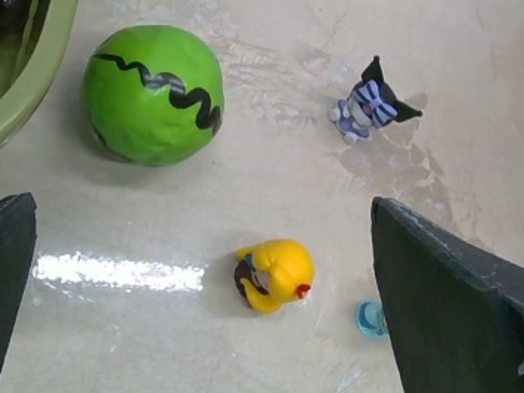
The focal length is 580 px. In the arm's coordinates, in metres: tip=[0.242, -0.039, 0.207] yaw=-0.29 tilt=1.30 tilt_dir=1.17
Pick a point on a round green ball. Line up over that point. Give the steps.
Round green ball: pixel (152, 86)
Spot straight below the gripper: (75, 298)
Error right in the image ≈ 0.016 m
Error up in the image ≈ 0.096 m
Image right, in the arm's axes = (cos(yaw), sin(yaw)) = (cos(-0.29), sin(-0.29)) = (0.958, -0.286)
Image up, in the arm's axes = (-sin(yaw), cos(yaw)) = (0.286, 0.958)
Move = error right * image right + error up * image up = 0.016 * (0.958, -0.286) + 0.096 * (0.286, 0.958) = (0.043, 0.087) m
Goal = tip + move = (0.242, -0.039) + (0.043, 0.087) = (0.285, 0.048) m
Length of the move = sqrt(0.043^2 + 0.087^2) = 0.097 m
Lined up before the move (within 0.02 m)? 0.097 >= 0.02, so no
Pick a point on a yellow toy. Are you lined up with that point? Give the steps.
Yellow toy: pixel (273, 274)
Spot straight below the gripper: (75, 298)
Error right in the image ≈ 0.096 m
Error up in the image ≈ 0.012 m
Image right, in the arm's axes = (cos(yaw), sin(yaw)) = (cos(-0.29), sin(-0.29)) = (0.958, -0.286)
Image up, in the arm's axes = (-sin(yaw), cos(yaw)) = (0.286, 0.958)
Move = error right * image right + error up * image up = 0.096 * (0.958, -0.286) + 0.012 * (0.286, 0.958) = (0.095, -0.016) m
Goal = tip + move = (0.242, -0.039) + (0.095, -0.016) = (0.337, -0.055) m
Length of the move = sqrt(0.095^2 + (-0.016)^2) = 0.096 m
Lined up (within 0.02 m)? 0.096 >= 0.02, so no
